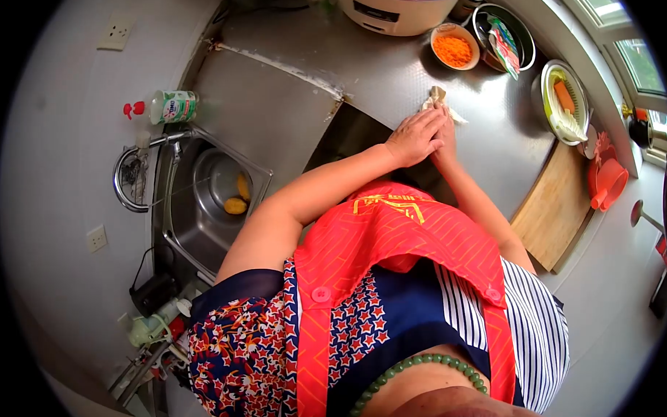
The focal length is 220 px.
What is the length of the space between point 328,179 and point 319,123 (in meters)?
0.257

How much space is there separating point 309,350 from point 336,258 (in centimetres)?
9.8

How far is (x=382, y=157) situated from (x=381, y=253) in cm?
27.1

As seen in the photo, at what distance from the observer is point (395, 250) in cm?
15.3

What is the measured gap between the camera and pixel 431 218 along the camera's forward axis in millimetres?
253

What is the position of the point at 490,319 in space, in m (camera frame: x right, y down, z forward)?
(0.137, 0.099, 0.143)

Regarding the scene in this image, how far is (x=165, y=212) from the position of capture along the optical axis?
78.8 centimetres

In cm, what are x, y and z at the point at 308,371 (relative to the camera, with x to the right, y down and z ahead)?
(-1.9, 11.7, 12.9)

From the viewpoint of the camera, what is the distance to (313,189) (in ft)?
1.096

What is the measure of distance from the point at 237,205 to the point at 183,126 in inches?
15.16

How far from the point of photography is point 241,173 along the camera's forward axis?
789 mm

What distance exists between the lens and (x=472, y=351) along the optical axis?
122 millimetres

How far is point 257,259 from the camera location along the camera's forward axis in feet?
0.760

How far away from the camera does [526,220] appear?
486 millimetres

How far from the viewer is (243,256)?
0.766 ft

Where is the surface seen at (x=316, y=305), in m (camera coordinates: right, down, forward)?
(-0.014, 0.080, 0.173)
